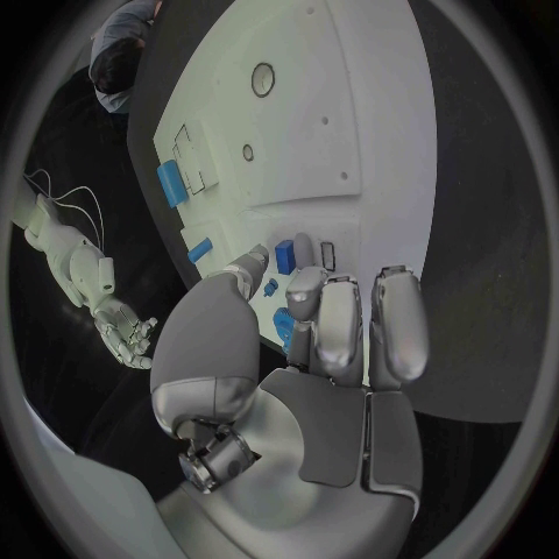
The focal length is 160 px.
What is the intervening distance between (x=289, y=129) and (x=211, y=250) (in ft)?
0.655

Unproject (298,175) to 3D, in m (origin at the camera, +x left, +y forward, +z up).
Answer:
(-0.013, 0.108, 0.062)

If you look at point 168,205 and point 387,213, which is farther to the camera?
point 168,205

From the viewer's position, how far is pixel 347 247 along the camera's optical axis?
0.117 m

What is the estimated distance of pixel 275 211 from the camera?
0.146m

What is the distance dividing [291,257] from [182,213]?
0.886 feet

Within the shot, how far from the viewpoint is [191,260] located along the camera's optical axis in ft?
0.685

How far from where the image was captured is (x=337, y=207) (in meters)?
0.111

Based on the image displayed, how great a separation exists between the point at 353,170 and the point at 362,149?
0.53 inches

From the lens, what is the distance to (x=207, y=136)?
0.141 m

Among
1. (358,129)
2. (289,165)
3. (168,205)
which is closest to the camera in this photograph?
(358,129)

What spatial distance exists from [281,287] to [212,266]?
0.469 feet

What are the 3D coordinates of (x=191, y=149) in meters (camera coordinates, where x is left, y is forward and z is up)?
(0.109, 0.147, 0.125)

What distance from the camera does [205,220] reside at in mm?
232

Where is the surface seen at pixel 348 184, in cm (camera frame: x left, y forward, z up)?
(-4.4, 9.2, 5.0)

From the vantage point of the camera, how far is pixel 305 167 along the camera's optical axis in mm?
101

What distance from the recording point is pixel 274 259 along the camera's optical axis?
17.2cm

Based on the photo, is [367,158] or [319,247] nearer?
[367,158]

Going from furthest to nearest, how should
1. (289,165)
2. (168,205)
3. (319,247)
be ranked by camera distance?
(168,205), (319,247), (289,165)

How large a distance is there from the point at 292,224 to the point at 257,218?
0.046 m

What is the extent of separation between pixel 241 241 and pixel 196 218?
0.385 ft

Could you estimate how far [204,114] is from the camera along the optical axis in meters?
0.126

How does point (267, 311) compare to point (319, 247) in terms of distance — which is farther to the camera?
point (267, 311)
